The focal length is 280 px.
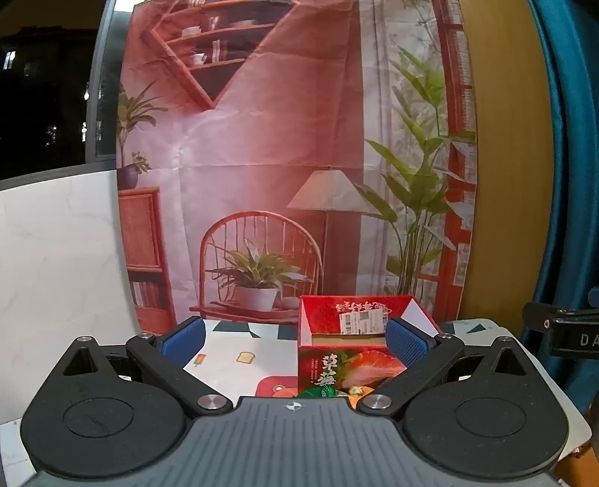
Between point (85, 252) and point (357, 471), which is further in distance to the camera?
point (85, 252)

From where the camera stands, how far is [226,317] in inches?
37.66

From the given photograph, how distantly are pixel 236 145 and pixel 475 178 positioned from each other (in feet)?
2.533

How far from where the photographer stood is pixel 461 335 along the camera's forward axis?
703 millimetres

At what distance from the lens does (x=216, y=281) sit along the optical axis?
0.919 m

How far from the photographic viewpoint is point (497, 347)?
7.5 centimetres

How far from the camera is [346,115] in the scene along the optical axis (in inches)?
29.12

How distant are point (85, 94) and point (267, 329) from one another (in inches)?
51.83

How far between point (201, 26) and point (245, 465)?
105.9 centimetres

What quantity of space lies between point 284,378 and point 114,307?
91.7 centimetres

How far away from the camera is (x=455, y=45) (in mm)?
618

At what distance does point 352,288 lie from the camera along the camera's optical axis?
894 mm

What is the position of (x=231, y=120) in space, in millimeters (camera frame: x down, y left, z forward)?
(-405, 190, 766)

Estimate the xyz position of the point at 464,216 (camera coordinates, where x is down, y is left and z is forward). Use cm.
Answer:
(-12.1, -55.9, 78.6)

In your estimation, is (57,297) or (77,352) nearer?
(77,352)

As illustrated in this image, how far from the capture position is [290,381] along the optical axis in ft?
1.878

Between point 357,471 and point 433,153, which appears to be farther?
point 433,153

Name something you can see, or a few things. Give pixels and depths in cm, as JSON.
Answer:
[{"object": "open red strawberry-print cardboard box", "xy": [339, 365], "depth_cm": 50.1}, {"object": "white marble-look board", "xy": [56, 262], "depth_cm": 81.0}]
